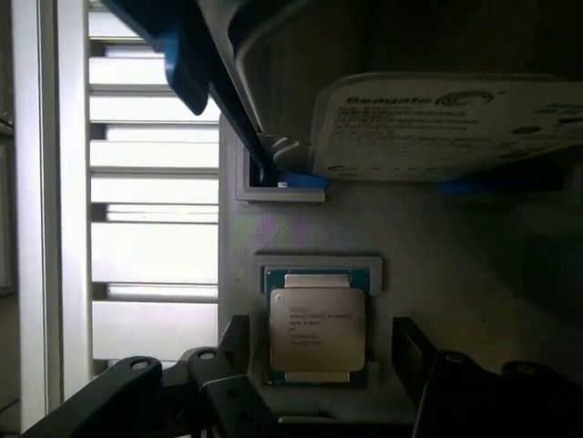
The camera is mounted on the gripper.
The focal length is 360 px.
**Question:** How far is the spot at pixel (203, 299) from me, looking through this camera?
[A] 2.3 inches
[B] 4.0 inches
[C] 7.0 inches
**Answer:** [C] 7.0 inches

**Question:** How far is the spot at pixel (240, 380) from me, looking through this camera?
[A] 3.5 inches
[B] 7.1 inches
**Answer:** [A] 3.5 inches

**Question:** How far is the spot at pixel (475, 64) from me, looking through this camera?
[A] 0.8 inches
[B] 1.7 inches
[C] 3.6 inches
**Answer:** [B] 1.7 inches

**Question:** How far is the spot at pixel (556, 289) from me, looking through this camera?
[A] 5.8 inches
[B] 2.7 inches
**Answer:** [A] 5.8 inches

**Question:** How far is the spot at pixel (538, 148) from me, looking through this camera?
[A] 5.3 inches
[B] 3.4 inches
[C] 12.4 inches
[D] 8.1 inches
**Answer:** [B] 3.4 inches

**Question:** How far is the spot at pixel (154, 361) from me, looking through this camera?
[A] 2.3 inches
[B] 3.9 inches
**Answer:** [B] 3.9 inches

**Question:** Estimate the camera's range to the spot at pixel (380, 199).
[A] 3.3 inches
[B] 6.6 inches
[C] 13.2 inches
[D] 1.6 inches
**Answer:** [B] 6.6 inches

